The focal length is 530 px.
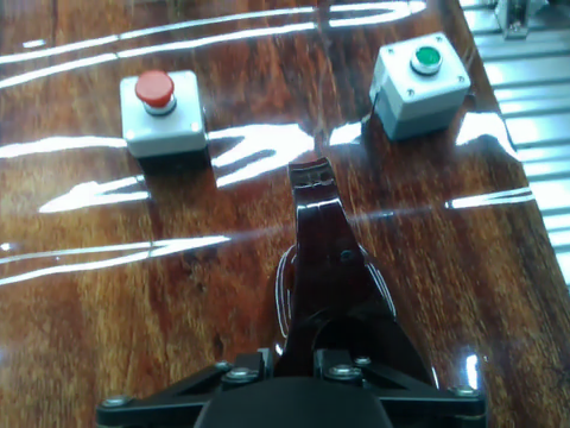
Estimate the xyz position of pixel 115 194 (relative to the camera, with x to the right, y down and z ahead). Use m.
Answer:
(-0.169, -0.020, 0.544)

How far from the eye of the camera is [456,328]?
493 millimetres

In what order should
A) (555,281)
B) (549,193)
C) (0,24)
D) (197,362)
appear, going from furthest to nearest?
(0,24)
(549,193)
(555,281)
(197,362)

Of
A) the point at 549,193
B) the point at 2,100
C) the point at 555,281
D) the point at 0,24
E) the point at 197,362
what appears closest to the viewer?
the point at 197,362

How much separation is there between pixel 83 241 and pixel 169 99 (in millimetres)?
162

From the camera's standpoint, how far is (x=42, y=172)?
1.813ft

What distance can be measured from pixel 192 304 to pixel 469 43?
0.437m

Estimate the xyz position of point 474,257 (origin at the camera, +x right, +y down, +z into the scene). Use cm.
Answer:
(18.5, 4.2, 52.1)

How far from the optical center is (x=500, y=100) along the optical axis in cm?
59.8

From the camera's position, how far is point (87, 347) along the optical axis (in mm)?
484

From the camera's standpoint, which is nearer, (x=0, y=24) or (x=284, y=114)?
(x=284, y=114)

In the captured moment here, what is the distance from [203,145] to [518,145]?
0.336m

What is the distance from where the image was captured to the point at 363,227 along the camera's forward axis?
20.95 inches

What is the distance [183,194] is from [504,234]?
1.063 ft

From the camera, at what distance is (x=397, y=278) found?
0.511 m

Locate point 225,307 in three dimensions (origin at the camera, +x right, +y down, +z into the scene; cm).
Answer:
(-5.5, 8.6, 49.9)

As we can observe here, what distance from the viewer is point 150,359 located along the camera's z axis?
1.575 ft

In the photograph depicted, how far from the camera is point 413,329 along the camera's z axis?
0.492 metres

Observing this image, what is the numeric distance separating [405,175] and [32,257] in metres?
0.375

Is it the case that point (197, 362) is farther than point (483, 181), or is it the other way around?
point (483, 181)

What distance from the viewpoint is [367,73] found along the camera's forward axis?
61.0 centimetres

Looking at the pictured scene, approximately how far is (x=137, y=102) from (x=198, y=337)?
0.223 metres
